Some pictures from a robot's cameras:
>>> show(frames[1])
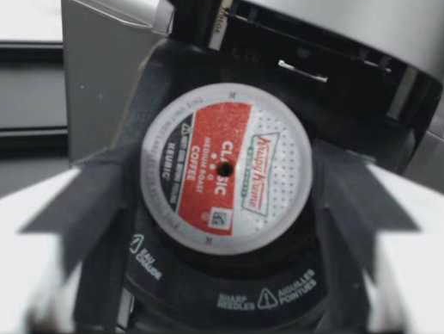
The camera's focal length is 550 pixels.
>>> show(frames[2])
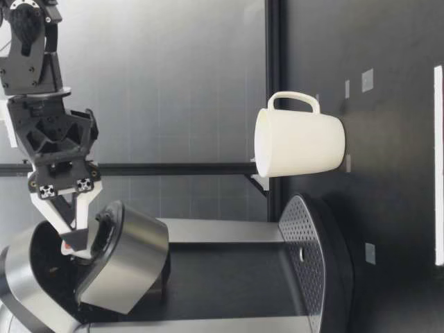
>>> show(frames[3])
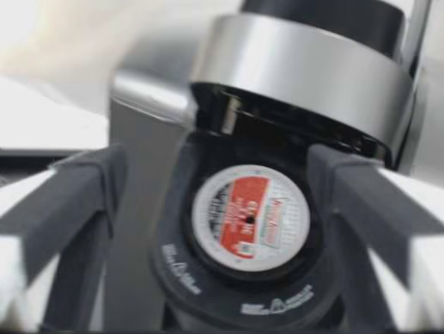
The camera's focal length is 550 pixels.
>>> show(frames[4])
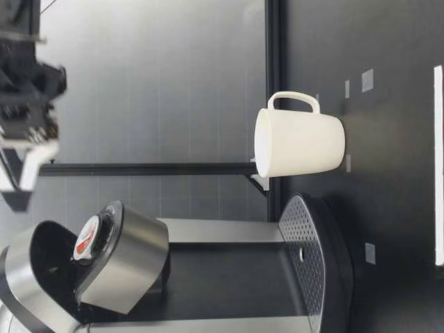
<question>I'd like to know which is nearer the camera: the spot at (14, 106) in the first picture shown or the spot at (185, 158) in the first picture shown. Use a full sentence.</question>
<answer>Of the spot at (185, 158) in the first picture shown and the spot at (14, 106) in the first picture shown, the one nearer the lens is the spot at (185, 158) in the first picture shown.</answer>
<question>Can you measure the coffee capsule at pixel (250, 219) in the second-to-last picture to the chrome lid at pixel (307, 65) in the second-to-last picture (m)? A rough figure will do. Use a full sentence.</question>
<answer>Measured point to point, the coffee capsule at pixel (250, 219) in the second-to-last picture and the chrome lid at pixel (307, 65) in the second-to-last picture are 0.07 metres apart.</answer>
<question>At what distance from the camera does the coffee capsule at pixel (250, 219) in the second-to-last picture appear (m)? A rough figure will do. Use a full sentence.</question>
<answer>The coffee capsule at pixel (250, 219) in the second-to-last picture has a depth from the camera of 0.24 metres.</answer>
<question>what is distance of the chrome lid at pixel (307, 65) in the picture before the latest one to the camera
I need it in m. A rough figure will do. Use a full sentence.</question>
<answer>Along the camera's viewing axis, the chrome lid at pixel (307, 65) in the picture before the latest one is 0.22 metres out.</answer>
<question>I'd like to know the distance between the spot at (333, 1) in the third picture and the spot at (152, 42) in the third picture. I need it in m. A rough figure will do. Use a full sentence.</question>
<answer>The spot at (152, 42) in the third picture lies at a distance from the spot at (333, 1) in the third picture of about 0.14 metres.</answer>
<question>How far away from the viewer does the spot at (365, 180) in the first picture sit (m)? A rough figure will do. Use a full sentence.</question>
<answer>The picture puts the spot at (365, 180) in the first picture at a depth of 0.09 metres.</answer>
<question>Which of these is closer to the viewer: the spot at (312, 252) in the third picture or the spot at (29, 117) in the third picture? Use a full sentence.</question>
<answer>Of the spot at (29, 117) in the third picture and the spot at (312, 252) in the third picture, the one nearer the lens is the spot at (312, 252) in the third picture.</answer>
